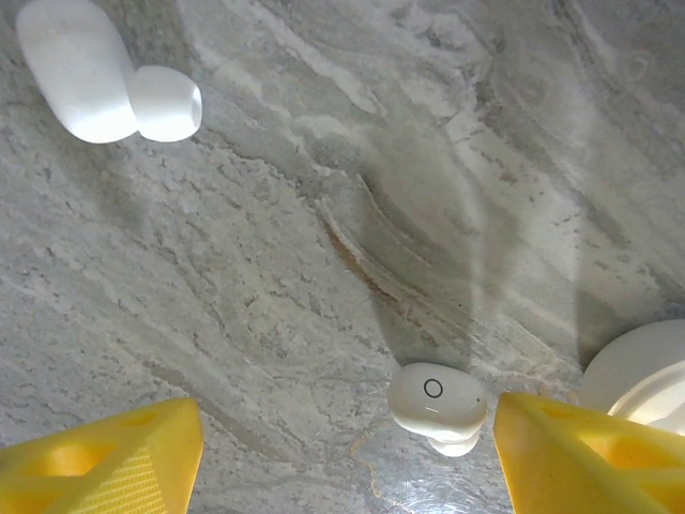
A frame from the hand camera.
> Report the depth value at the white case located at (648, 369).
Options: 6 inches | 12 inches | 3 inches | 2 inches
3 inches
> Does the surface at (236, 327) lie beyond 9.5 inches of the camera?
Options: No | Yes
No
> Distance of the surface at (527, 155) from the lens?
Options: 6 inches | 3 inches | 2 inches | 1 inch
3 inches
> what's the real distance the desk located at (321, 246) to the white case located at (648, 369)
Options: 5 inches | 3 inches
3 inches
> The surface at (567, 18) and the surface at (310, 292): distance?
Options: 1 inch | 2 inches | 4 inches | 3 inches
3 inches
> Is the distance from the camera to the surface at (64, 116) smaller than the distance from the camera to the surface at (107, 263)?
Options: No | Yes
Yes
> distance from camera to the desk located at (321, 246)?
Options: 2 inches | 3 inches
3 inches
